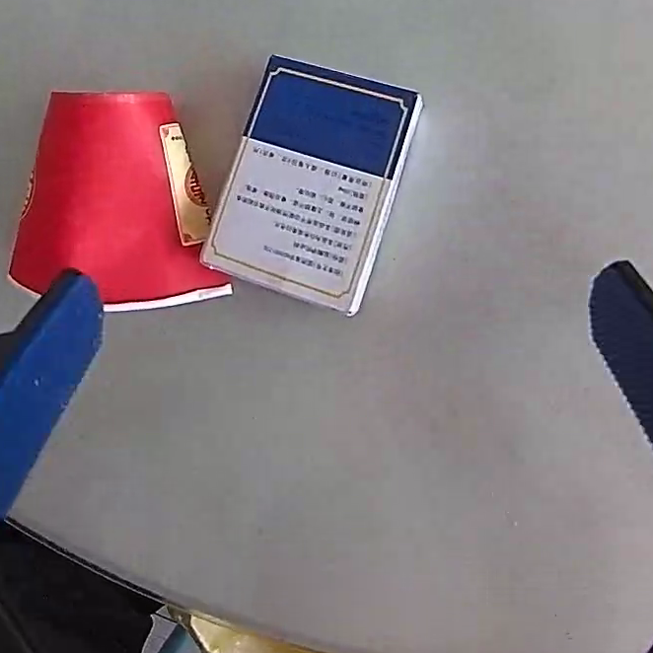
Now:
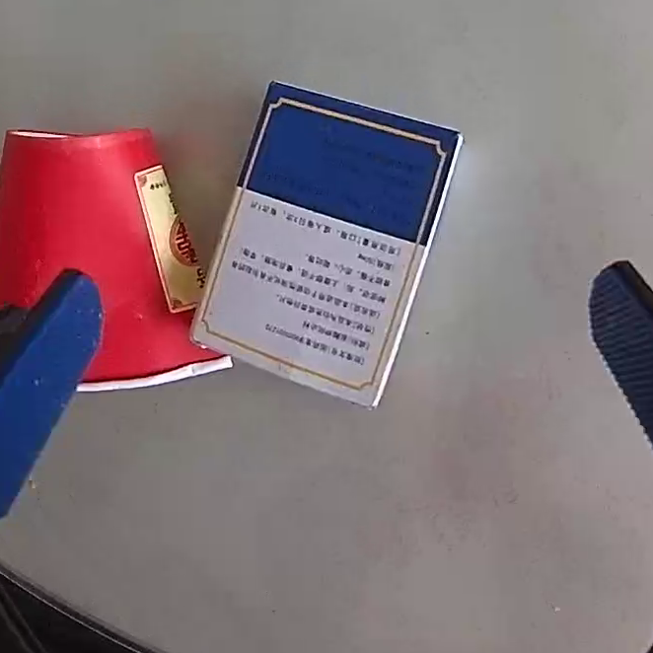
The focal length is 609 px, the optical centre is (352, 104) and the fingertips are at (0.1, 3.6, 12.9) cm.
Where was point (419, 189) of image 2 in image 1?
[386, 136]
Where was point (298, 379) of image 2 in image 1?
[288, 290]
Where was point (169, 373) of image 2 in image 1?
[179, 296]
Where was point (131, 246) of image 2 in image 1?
[153, 185]
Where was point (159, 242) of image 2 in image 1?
[176, 183]
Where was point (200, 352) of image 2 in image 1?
[207, 276]
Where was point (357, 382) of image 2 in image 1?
[337, 291]
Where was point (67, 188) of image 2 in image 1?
[100, 138]
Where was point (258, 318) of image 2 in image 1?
[257, 240]
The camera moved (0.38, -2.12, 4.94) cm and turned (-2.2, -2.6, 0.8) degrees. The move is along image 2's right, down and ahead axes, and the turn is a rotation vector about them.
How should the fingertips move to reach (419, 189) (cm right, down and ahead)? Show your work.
Same point in image 1: (386, 136)
Lens distortion: small
With the camera's turn undone = (386, 136) rotated by (2.2, 2.6, -0.8) degrees = (414, 112)
Disparity in y = 112 - 189 = -77 px
Pixels from centre = 112 - 104 = 8 px
Depth = (focal length * move down - pixels from centre * move ahead) / disparity = (609 * (-2.12) - 8 * 4.94) / (-77) = (-1291.08 - 39.52) / (-77) = -1330.6 / (-77) = 17.3 cm
Right of the camera = (x - centre x) * depth / focal length = (419 - 352) * 17.3 / 609 = 1.9 cm
Down from the camera = (y - centre y) * depth / focal length = (189 - 104) * 17.3 / 609 = 2.4 cm
From the fingertips = (right, down, depth) - fingertips = (1.9, 2.4, 17.3) - (0.1, 3.6, 12.9) = (1.8, -1.2, 4.4) cm
Between the fingers? no
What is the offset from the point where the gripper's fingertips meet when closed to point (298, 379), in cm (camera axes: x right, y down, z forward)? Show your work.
Same point in image 1: (288, 290)
Lens distortion: too large to triangulate
Depth ~ 16.2 cm
Right of the camera ~ -1.6 cm
Down from the camera ~ 7.9 cm
From the fingertips = (right, down, depth) - fingertips = (-1.6, 7.9, 16.2) - (0.1, 3.6, 12.9) = (-1.7, 4.3, 3.3) cm
Between the fingers? no
